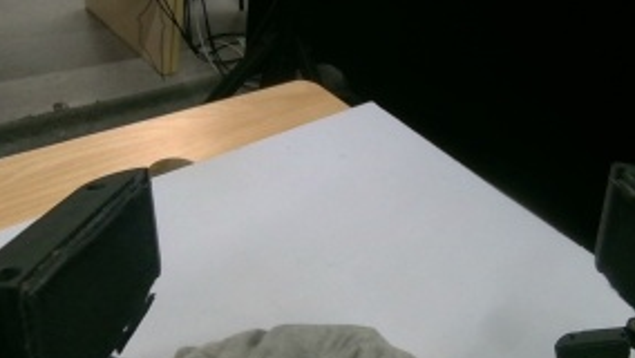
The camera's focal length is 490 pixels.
what is distance between the surface at <287, 231> and the surface at <455, 321>
about 14.1 cm

So how far away from us is the surface at <287, 231> in this picture?
about 38.5 cm

Distance of the surface at <256, 354> from the lens?
about 22.6 cm

How distant is the surface at <256, 354> from the surface at <318, 274>?
about 13.7 cm

